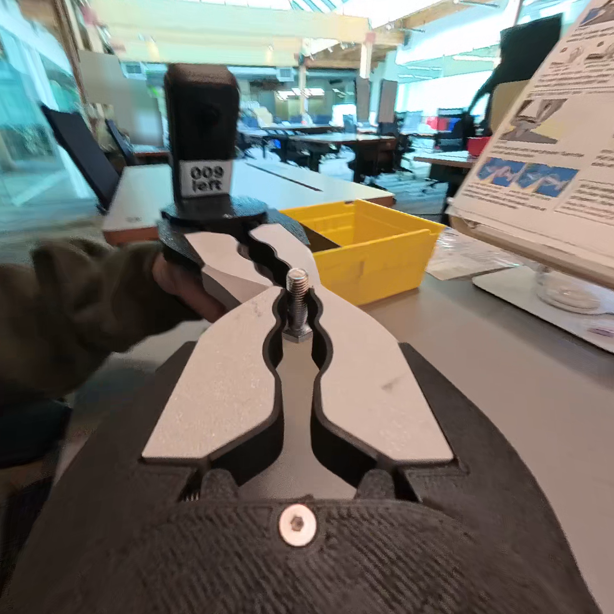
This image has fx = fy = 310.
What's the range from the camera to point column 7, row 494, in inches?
8.7 in
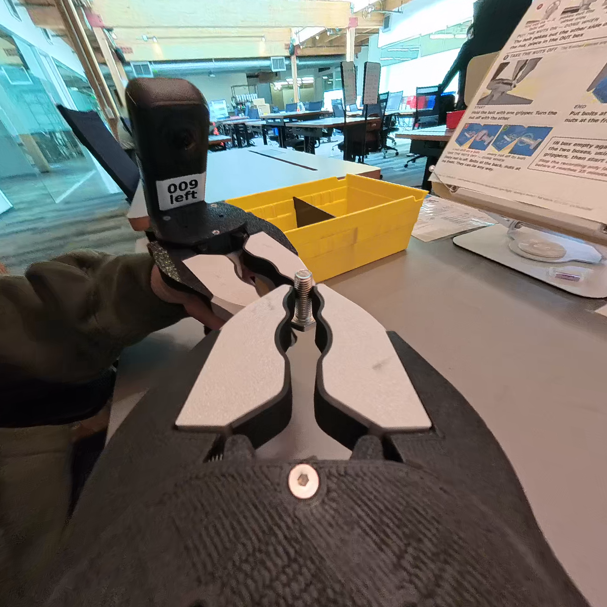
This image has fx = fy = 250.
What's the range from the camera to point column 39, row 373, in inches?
9.6 in
